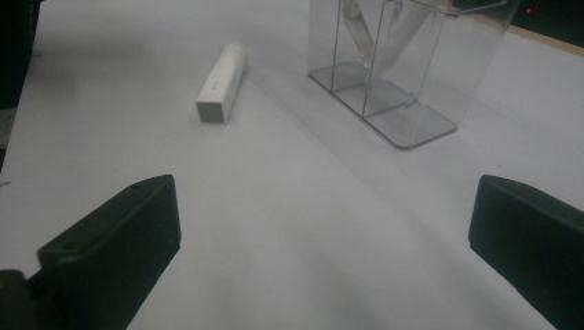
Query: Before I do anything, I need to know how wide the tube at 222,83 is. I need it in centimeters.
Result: 2.3 cm.
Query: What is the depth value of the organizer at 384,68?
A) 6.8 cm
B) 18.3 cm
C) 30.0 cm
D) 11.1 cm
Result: B
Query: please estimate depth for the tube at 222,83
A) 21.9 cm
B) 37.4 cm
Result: A
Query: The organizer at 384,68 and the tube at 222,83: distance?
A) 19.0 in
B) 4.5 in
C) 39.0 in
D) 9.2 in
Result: B
